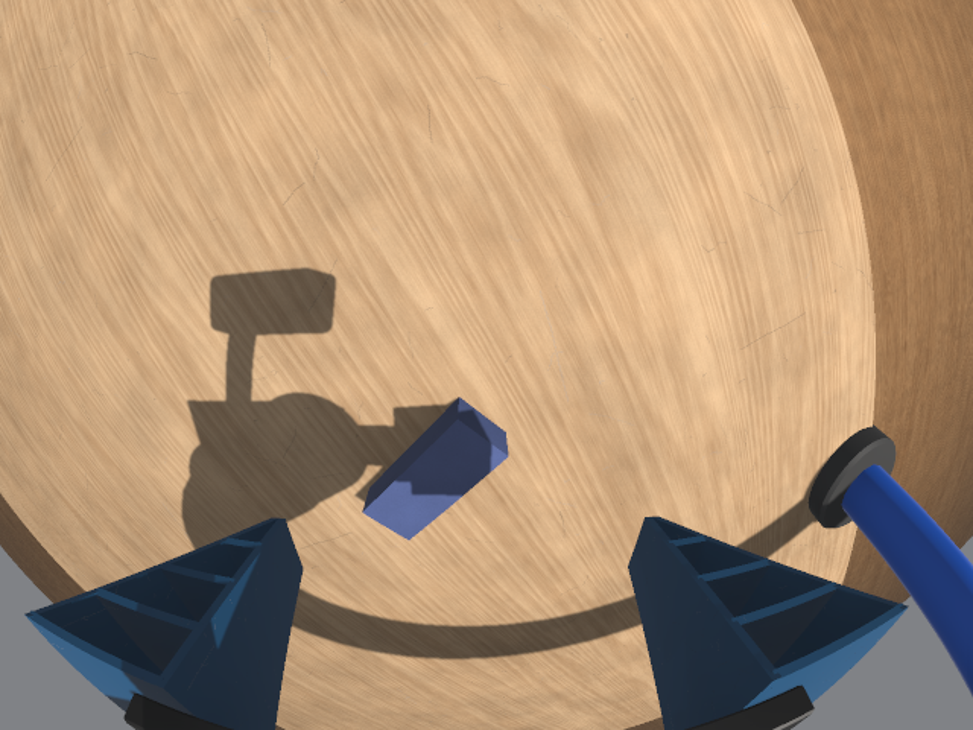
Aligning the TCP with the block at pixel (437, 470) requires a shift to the left.
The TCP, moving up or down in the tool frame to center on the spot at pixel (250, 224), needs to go 0.07 meters up.
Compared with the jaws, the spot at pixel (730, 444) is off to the right.
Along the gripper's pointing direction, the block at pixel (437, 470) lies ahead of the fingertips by 0.10 meters.
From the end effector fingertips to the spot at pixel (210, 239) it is 0.18 meters.
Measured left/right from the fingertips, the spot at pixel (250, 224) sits 0.10 meters to the left.
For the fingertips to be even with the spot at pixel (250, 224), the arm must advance 0.12 meters.
